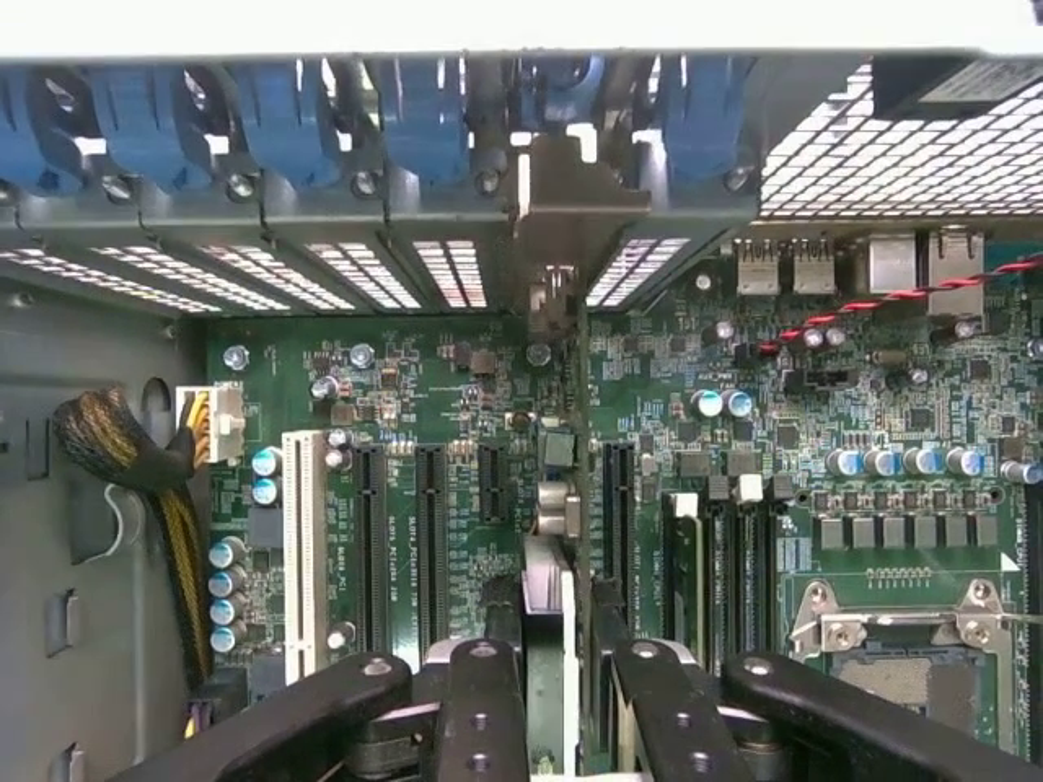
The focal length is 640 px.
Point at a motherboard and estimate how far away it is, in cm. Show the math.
Pixel: (853, 463)
Edges: (245, 458), (1025, 516)
Size in the image = √((1025 - 245)² + (516 - 458)²) = 782 px
Physical size ≈ 26.4 cm
Distance from the camera = focal length × physical size / size in the image = 640 × 26.4 / 782 = 21.6 cm
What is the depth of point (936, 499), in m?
0.214
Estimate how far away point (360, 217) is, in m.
0.106
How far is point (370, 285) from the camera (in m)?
0.164
